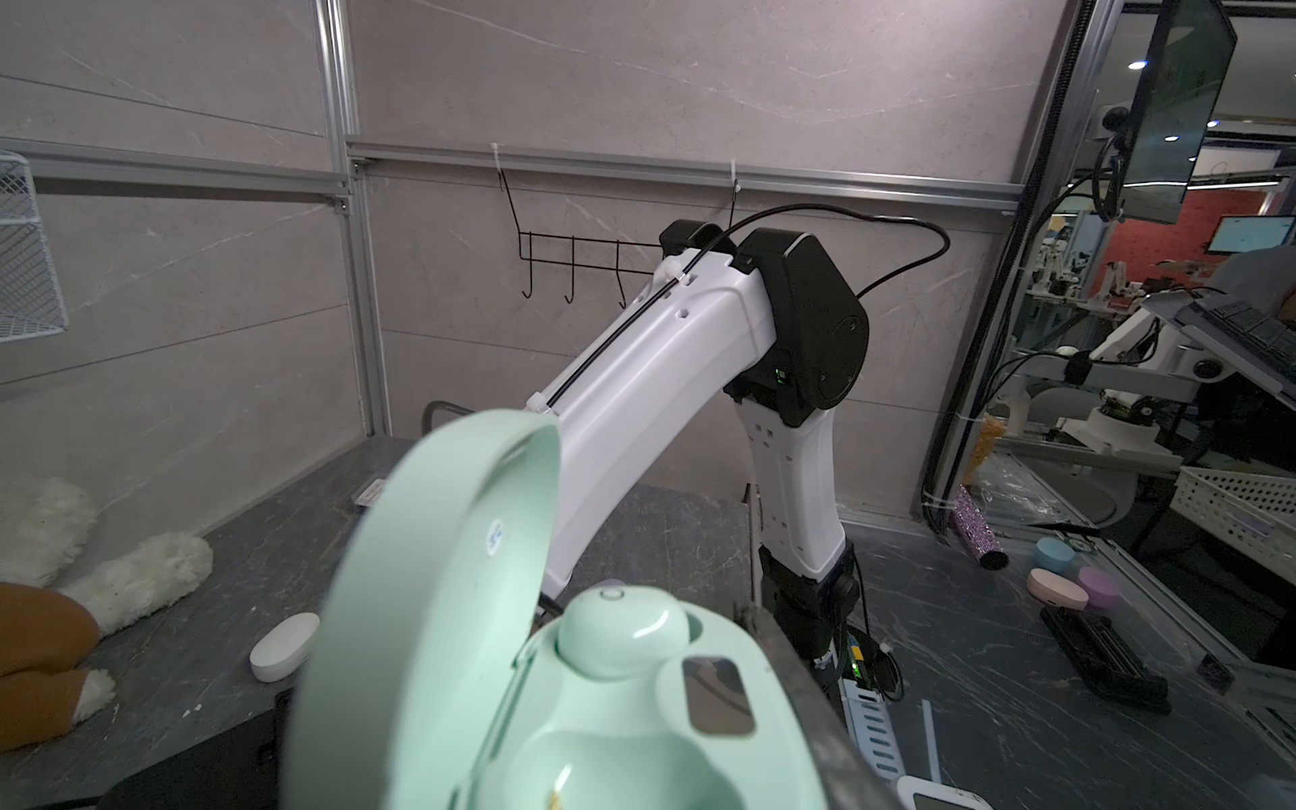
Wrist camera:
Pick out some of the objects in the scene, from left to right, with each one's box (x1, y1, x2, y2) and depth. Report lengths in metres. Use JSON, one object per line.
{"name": "white fluffy slipper", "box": [59, 533, 213, 637], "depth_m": 0.467}
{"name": "purple glitter cylinder", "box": [952, 486, 1009, 570], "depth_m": 0.666}
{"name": "pink round container", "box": [1027, 568, 1087, 610], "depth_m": 0.589}
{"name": "blue round container", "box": [1034, 537, 1075, 574], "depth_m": 0.658}
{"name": "black plastic tray", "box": [1041, 607, 1171, 715], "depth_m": 0.500}
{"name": "purple round container", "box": [1077, 566, 1120, 610], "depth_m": 0.595}

